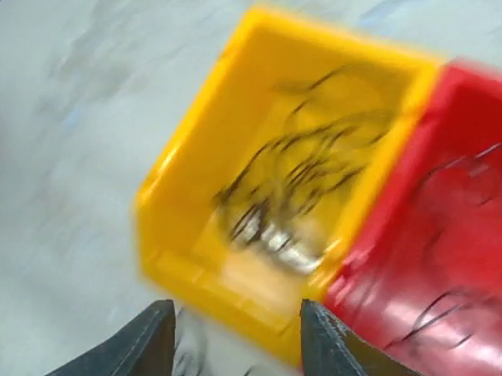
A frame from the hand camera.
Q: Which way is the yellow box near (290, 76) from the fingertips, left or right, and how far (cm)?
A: 3.3 to the right
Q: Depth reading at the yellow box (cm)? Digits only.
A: 31.4
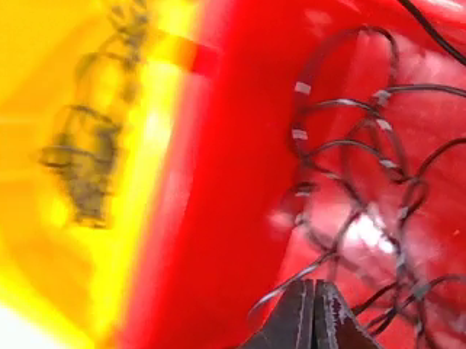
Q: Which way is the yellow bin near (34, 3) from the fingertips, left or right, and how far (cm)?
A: 10.7 to the left
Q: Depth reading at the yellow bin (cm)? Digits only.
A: 21.3
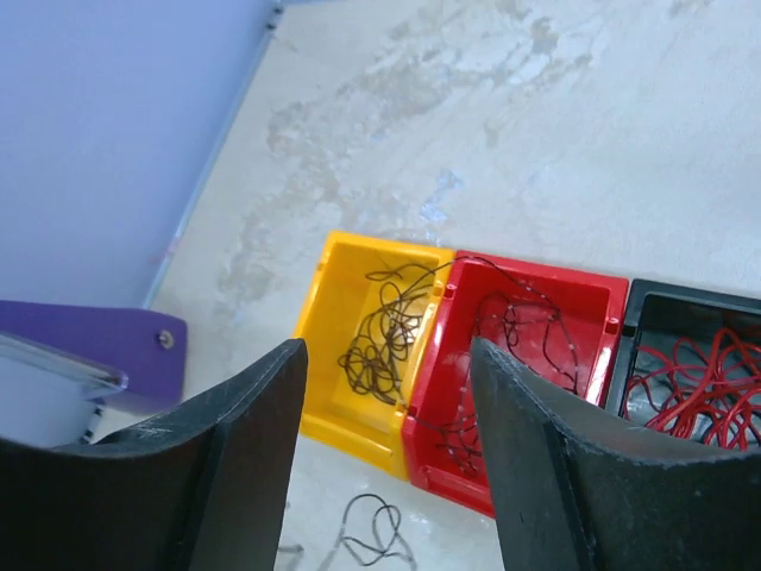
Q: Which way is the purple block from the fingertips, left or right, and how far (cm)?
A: 27.1 to the left
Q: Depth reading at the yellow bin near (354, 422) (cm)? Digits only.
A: 41.8
